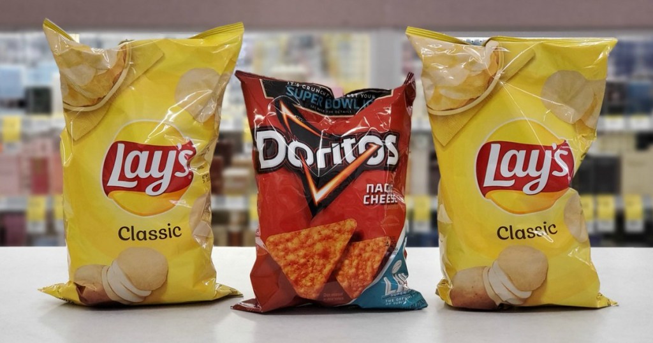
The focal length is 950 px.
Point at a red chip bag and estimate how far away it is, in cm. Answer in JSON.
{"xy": [330, 195], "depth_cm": 110.5}
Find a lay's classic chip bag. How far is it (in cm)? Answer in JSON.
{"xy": [141, 165], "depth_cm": 111.7}
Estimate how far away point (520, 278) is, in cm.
110.2
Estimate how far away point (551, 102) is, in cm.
112.6
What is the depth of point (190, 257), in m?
1.13
